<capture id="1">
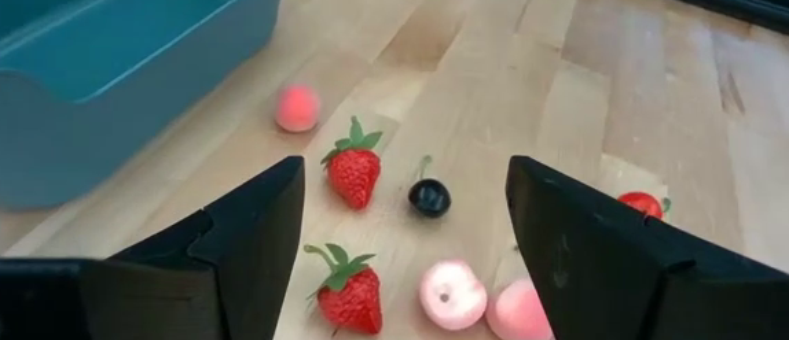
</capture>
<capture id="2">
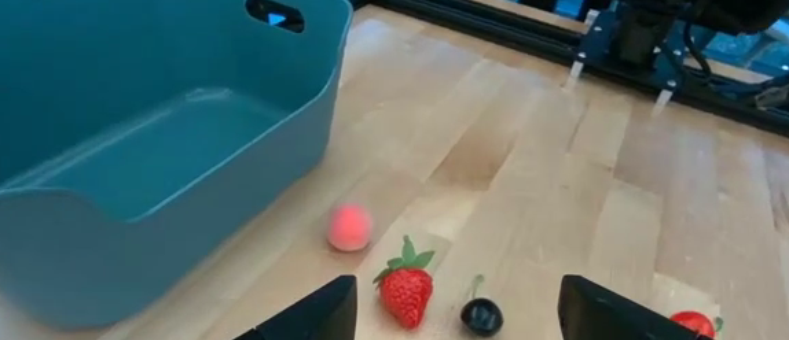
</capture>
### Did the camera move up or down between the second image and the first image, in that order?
down

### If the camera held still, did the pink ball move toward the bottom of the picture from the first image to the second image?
yes

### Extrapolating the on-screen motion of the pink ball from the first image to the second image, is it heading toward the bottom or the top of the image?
the bottom

